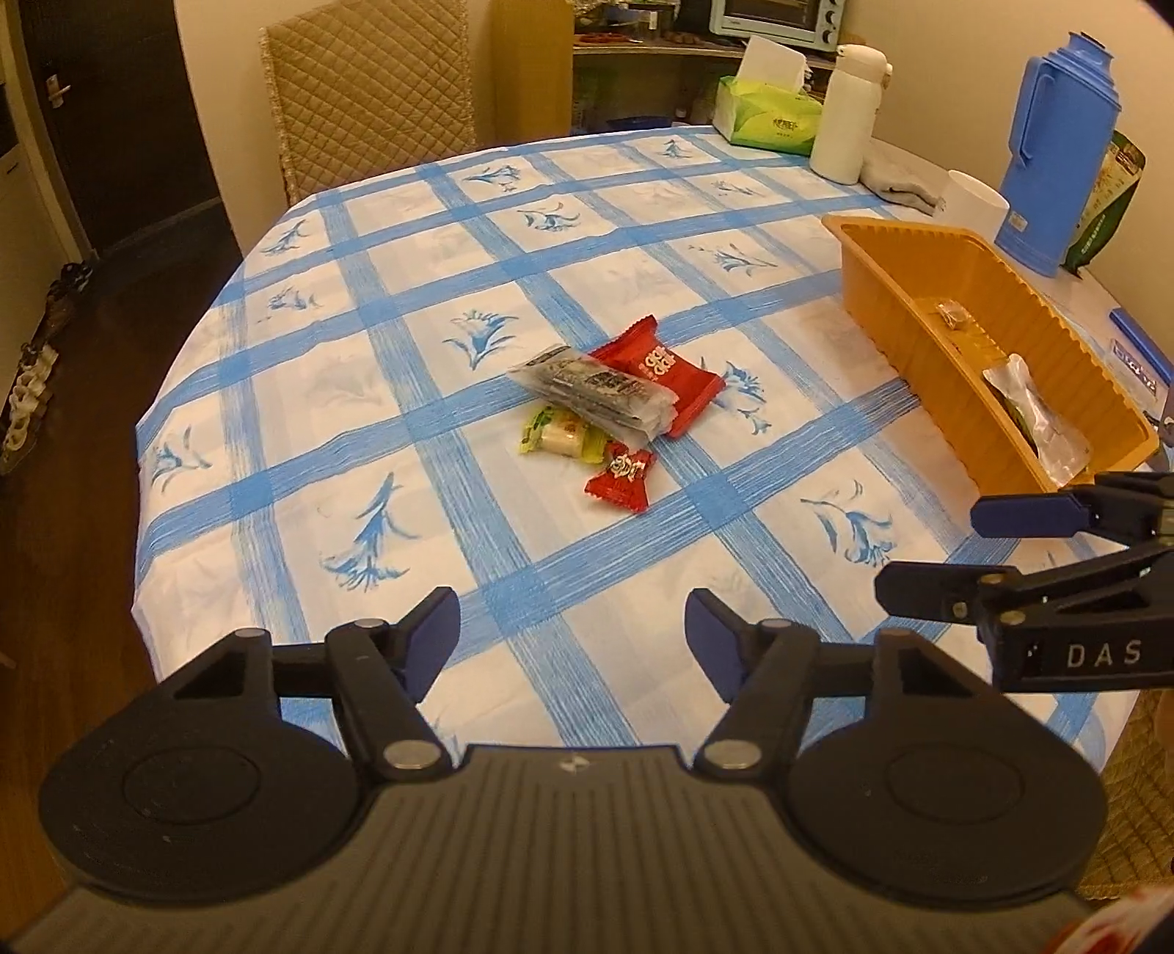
(1) Depth reading at the orange tray, in centimeters?
Solution: 38 cm.
(2) Give the depth of the white cup near x=968, y=203 relative to the camera. Measure in centimeters.
Solution: 43 cm.
(3) What's your best estimate of how long the small green-yellow snack is, in centimeters?
Solution: 5 cm.
